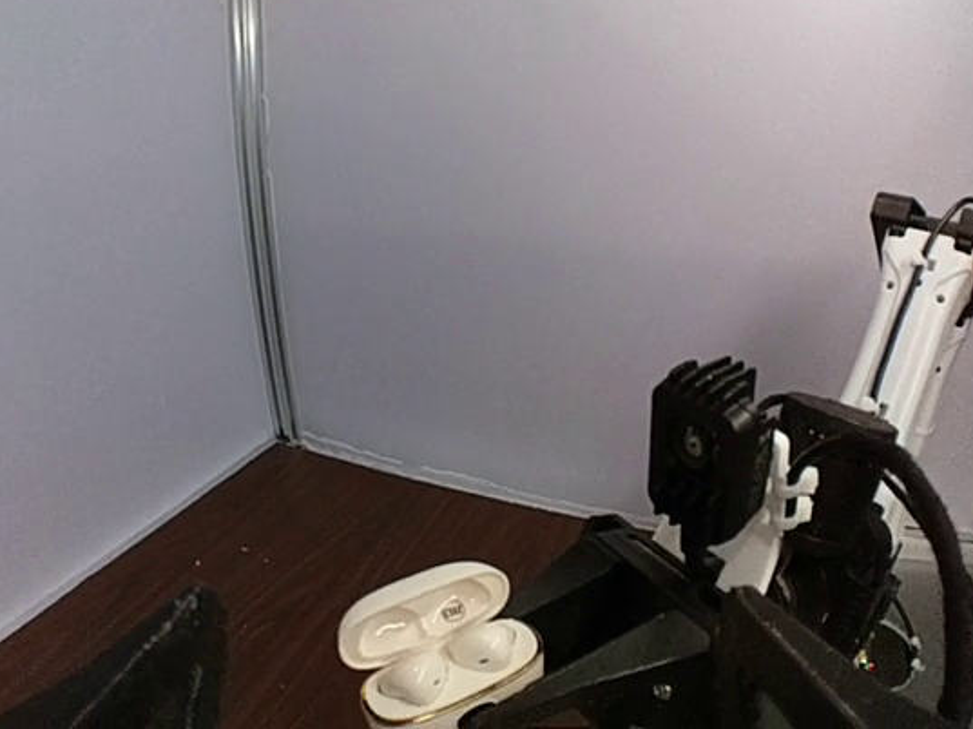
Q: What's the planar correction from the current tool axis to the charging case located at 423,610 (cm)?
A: left by 1 cm, then down by 5 cm
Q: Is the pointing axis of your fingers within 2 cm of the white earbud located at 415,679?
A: no
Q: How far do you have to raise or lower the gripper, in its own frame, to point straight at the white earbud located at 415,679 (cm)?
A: down by 6 cm
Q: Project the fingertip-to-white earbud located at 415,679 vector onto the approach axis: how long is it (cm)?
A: approximately 2 cm
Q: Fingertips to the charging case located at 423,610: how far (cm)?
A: approximately 7 cm
